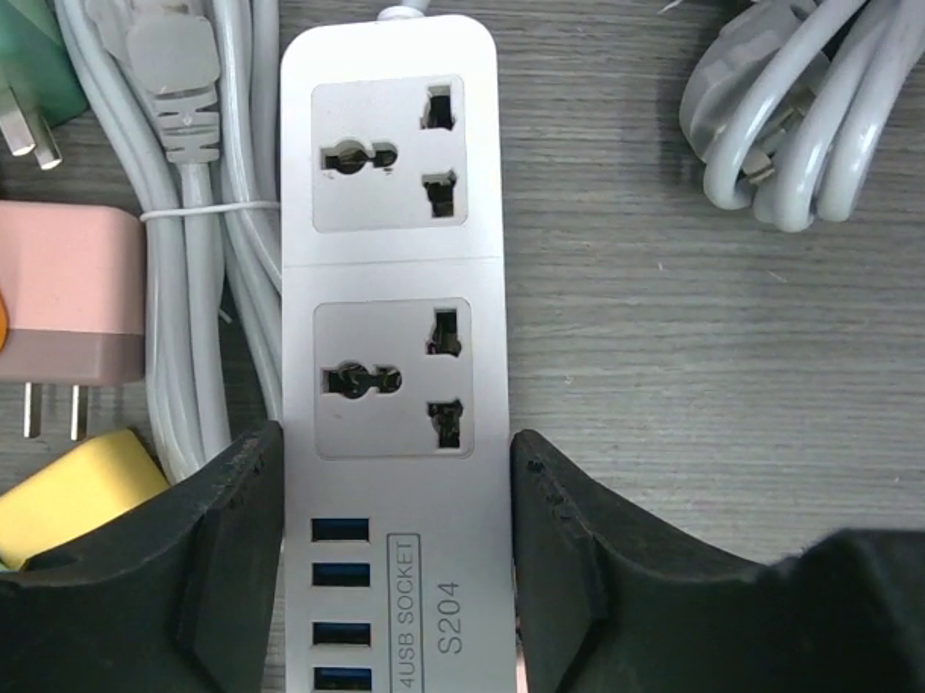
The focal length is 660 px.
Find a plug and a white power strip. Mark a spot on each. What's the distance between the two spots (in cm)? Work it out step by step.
Plug: pixel (67, 249), depth ≈ 16.1 cm
White power strip: pixel (398, 499), depth ≈ 13.2 cm
Gap in the image plane ≈ 9.9 cm
Depth gap = 16.1 - 13.2 = 2.9 cm
Distance = sqrt(gap in the image plane^2 + depth gap^2) = sqrt(9.9^2 + 2.9^2) = 10.3 cm
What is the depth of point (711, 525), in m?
0.195
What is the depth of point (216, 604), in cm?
9.0
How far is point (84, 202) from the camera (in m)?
0.185
